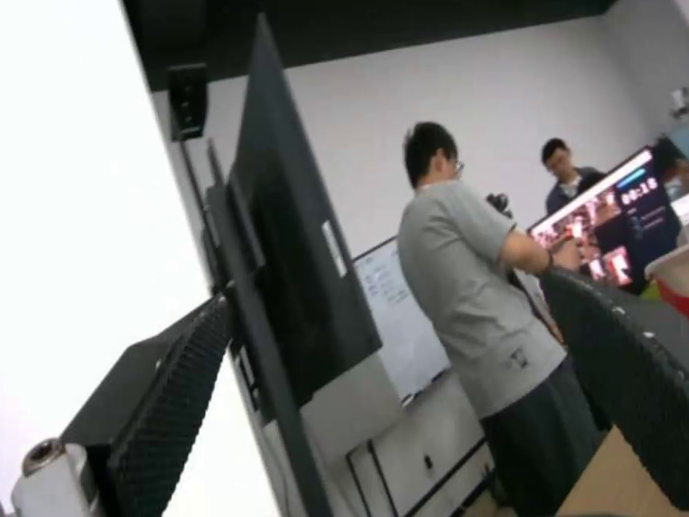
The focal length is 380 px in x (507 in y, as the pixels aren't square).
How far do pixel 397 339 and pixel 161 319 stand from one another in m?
2.142

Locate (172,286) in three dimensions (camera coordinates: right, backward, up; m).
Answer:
(-0.261, -0.581, -0.032)

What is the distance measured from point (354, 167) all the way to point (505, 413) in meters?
2.106

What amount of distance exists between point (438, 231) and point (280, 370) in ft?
2.383

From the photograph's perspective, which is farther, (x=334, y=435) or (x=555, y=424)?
(x=334, y=435)

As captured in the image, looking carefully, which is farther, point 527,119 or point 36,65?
point 527,119

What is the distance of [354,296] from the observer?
0.619 metres

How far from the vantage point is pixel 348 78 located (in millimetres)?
3217

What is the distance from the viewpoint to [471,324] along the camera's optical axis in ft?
4.011

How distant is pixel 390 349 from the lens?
255.3 centimetres

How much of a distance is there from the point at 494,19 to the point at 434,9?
792 millimetres

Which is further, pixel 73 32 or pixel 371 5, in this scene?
pixel 371 5

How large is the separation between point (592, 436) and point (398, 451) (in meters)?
1.611

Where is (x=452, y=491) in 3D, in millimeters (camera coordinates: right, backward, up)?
(761, -2607, -1219)

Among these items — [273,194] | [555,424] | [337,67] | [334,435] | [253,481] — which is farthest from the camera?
[337,67]

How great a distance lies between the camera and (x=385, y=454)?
255.6 centimetres

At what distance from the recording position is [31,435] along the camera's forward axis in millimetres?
476

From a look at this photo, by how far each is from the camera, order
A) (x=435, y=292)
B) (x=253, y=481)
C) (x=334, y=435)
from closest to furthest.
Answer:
(x=253, y=481) < (x=435, y=292) < (x=334, y=435)

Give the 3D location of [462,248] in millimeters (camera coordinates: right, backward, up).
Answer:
(401, -1249, 26)

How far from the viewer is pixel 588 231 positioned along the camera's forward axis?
4.742ft

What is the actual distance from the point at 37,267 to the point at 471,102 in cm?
372.1

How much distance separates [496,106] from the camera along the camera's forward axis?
3741mm

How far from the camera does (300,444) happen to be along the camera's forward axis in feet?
2.360
